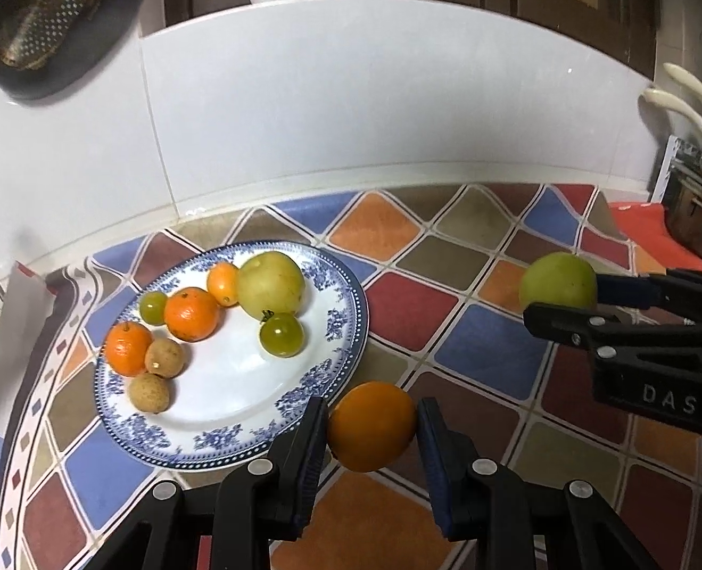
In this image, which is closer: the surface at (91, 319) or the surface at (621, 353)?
The surface at (621, 353).
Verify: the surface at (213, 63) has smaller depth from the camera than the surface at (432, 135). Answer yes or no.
Yes.
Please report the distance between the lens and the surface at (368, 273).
0.277 meters.
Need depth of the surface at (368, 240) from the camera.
0.315 meters.
